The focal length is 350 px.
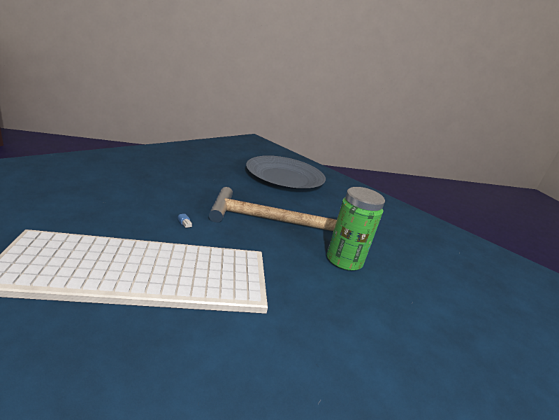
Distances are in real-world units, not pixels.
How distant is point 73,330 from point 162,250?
0.531 feet

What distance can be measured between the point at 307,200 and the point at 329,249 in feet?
0.78

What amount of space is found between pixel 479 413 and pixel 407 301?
0.18 meters

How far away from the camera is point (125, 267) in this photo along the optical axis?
487 millimetres

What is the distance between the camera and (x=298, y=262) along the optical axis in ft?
1.96

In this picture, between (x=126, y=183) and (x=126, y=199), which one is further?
(x=126, y=183)

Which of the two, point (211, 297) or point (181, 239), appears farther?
point (181, 239)

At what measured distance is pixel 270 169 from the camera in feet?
3.15

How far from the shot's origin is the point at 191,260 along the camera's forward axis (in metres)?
0.52

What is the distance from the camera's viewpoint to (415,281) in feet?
2.02

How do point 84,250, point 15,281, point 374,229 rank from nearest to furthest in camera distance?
point 15,281 < point 84,250 < point 374,229

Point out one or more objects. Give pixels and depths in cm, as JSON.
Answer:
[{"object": "plate", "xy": [286, 172], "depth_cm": 95.8}, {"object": "hammer", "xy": [265, 212], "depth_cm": 69.9}, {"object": "plug", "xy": [184, 220], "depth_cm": 62.9}, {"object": "jar", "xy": [355, 228], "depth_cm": 56.3}]

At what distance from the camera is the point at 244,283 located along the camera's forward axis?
1.635ft

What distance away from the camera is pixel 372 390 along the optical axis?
0.40 meters

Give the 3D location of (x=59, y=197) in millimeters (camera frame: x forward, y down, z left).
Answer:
(639, -24, 404)

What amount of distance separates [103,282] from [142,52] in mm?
2558

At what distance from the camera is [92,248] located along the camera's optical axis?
503mm

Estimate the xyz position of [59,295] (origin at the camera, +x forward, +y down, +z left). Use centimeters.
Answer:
(42.5, 10.3, 26.9)
